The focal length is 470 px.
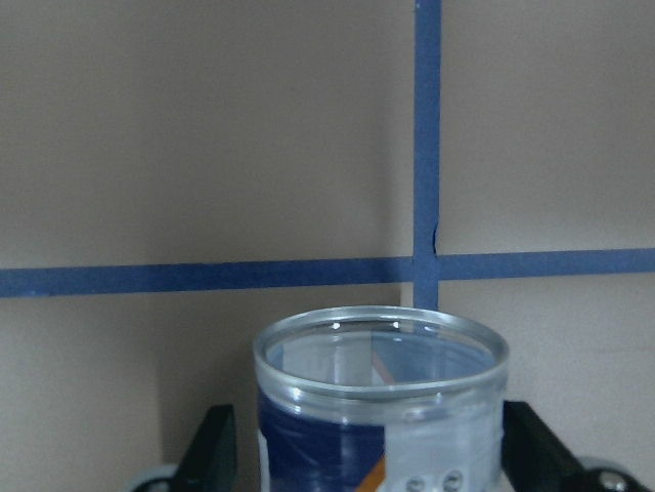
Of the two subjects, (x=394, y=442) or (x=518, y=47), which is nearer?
(x=394, y=442)

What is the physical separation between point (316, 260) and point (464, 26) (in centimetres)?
10.3

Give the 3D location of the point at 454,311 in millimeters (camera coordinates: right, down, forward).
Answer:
(48, 27, 186)

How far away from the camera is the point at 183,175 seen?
16.7 cm

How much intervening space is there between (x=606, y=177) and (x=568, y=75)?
4.3cm

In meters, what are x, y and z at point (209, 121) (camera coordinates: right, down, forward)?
(-0.044, -0.043, 0.167)

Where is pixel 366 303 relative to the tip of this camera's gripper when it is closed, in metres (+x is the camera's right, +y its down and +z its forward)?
(0.002, -0.037, 0.021)

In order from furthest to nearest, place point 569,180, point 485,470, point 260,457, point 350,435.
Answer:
point 569,180, point 260,457, point 485,470, point 350,435

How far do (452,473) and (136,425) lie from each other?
113 mm

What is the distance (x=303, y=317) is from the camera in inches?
6.99

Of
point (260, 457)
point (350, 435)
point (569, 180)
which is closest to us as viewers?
point (350, 435)

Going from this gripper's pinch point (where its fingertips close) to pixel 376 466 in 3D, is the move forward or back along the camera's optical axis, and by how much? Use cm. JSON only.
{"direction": "back", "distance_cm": 3.5}

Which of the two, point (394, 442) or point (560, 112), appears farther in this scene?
point (560, 112)

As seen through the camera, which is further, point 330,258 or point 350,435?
point 330,258

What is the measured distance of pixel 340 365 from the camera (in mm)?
168

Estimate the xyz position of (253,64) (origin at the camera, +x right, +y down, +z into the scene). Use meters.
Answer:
(-0.028, -0.063, 0.167)

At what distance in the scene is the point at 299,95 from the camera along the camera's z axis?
170mm

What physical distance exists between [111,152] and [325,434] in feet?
0.39

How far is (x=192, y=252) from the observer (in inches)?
6.70

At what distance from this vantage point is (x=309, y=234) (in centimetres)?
17.5

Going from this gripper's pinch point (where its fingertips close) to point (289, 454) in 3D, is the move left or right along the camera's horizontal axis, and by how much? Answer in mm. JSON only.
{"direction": "left", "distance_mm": 23}

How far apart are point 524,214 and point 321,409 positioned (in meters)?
0.11

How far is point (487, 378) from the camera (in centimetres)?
16.6

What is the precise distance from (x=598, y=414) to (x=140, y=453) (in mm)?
185

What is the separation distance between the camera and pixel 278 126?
17.0cm

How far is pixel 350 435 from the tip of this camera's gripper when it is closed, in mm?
38

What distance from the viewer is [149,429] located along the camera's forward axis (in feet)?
0.57
